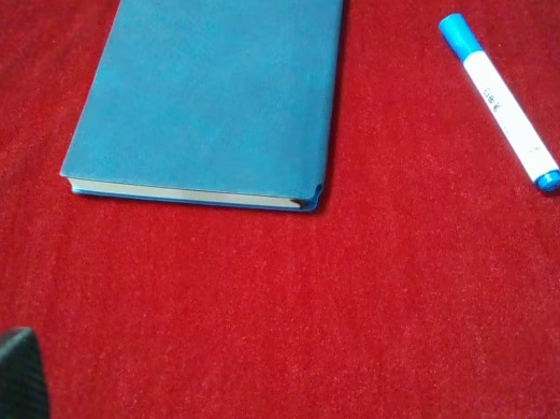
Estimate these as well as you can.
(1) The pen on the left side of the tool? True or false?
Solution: false
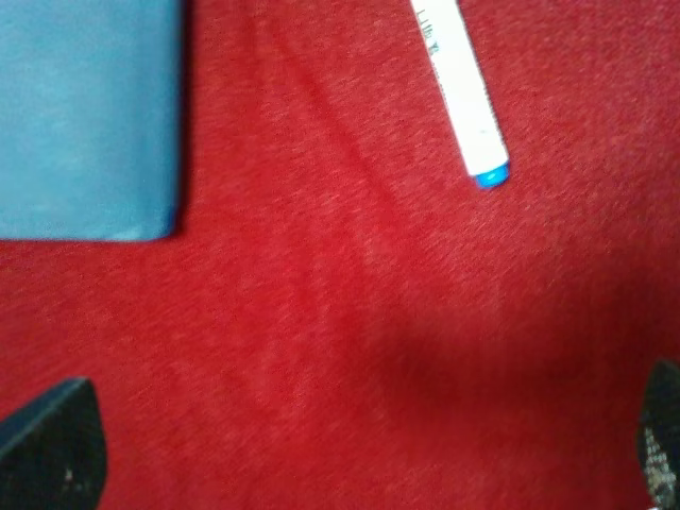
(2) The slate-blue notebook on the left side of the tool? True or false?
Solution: true
